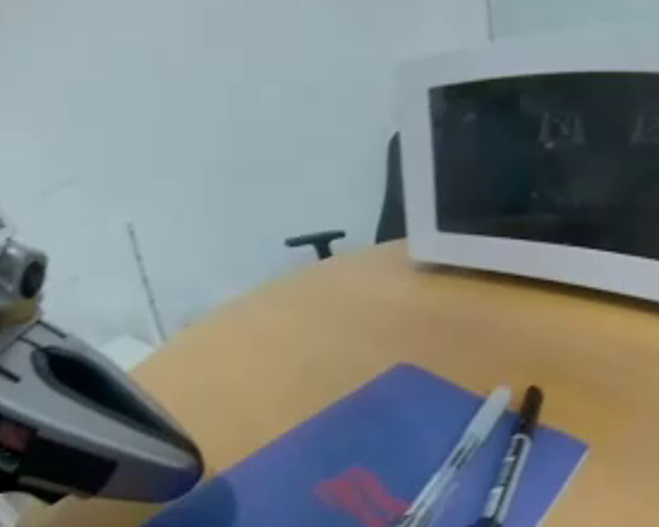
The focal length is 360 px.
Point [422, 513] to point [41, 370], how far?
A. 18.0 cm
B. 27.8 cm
A
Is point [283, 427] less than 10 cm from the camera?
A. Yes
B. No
B
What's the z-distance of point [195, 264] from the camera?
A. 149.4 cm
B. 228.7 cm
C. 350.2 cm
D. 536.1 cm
A
